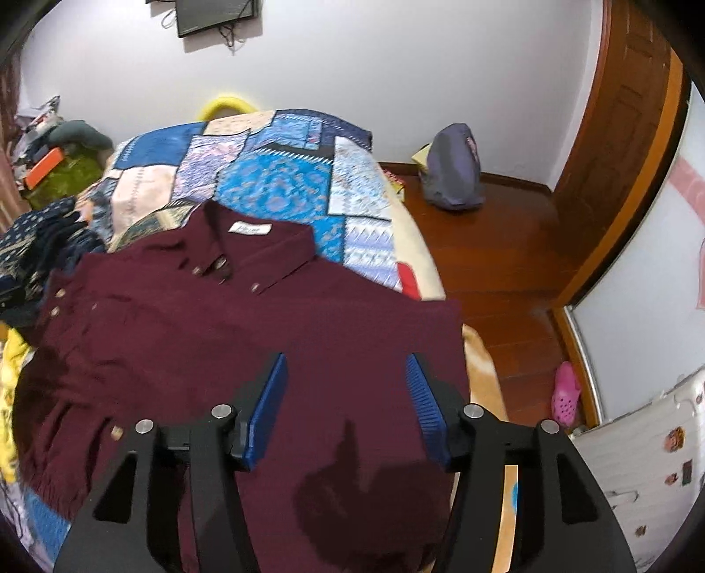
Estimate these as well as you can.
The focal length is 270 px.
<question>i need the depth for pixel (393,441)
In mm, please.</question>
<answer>213 mm.</answer>
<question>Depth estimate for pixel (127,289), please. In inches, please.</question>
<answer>Roughly 10.3 in from the viewpoint.</answer>
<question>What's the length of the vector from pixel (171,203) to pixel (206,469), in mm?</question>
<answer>501 mm or so.</answer>
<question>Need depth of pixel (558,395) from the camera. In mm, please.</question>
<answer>Roughly 648 mm from the viewpoint.</answer>
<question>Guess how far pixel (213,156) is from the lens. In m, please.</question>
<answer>Close to 0.537 m.</answer>
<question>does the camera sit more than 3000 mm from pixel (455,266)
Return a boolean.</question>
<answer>False</answer>
